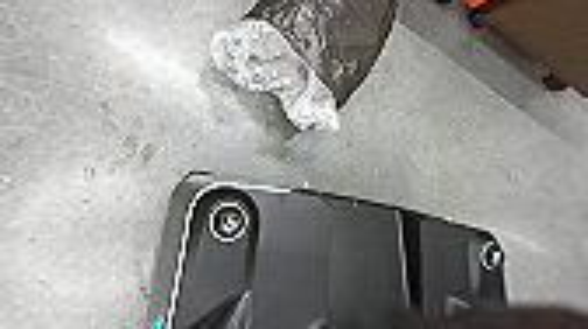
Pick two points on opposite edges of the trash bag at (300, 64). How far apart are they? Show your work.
True span ≈ 34.5 cm
Edge pixels: (218, 64), (372, 64)
Span in the image = 372 − 218 = 154 px
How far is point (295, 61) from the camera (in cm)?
67.0
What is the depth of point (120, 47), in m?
0.698
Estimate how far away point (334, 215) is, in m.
0.582
